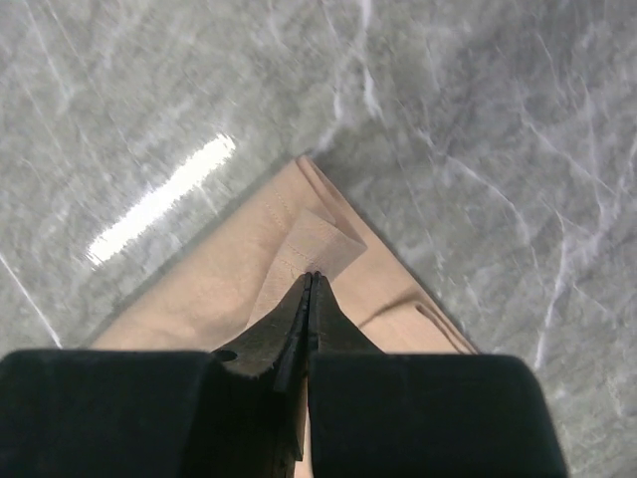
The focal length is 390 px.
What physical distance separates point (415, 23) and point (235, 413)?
0.584ft

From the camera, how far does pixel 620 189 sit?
7.67 inches

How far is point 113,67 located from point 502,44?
17.7 cm

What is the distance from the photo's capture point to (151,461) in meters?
0.03

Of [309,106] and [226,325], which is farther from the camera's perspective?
[226,325]

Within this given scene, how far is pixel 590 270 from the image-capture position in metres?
0.21

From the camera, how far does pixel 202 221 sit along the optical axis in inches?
8.02

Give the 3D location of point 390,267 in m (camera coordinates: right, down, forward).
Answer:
(0.034, 0.016, 0.211)

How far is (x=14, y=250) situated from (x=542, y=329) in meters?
0.30

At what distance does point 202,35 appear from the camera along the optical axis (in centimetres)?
17.4

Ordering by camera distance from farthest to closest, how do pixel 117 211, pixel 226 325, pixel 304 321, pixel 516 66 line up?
pixel 226 325, pixel 117 211, pixel 516 66, pixel 304 321

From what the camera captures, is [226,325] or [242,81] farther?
[226,325]

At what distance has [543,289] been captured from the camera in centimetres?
21.4

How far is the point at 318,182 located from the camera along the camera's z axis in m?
0.19

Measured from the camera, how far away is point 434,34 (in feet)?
0.56

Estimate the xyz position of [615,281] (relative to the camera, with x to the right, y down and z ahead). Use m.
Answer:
(0.158, 0.024, 0.212)

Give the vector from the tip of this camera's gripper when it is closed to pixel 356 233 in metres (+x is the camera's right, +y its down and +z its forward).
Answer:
(0.021, -0.020, 0.054)

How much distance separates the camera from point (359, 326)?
22.3 centimetres

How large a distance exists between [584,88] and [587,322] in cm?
12.8

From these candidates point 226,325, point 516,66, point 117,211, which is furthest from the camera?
point 226,325

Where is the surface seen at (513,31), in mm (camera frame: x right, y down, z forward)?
(83, -91, 172)

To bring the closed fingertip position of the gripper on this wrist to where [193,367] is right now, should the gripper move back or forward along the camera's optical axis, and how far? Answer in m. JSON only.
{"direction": "back", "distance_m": 0.116}

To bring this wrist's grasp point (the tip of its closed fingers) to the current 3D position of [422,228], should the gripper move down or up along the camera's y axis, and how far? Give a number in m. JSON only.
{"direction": "up", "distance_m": 0.023}

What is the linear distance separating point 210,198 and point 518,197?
0.513 ft

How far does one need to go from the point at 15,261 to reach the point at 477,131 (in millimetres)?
254

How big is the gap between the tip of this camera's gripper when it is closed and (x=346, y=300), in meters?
0.07
